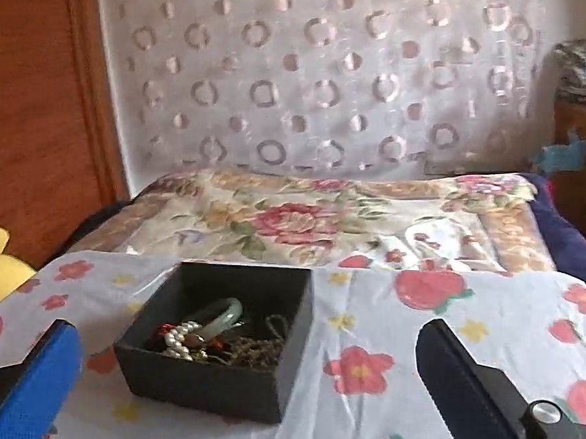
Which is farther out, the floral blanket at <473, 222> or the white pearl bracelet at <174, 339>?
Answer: The floral blanket
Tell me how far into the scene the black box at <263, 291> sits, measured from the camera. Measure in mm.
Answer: 371 mm
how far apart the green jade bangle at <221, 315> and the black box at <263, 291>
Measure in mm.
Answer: 48 mm
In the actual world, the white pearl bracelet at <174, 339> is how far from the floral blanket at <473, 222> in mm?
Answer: 1021 mm
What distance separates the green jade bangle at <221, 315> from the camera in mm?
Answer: 382 mm
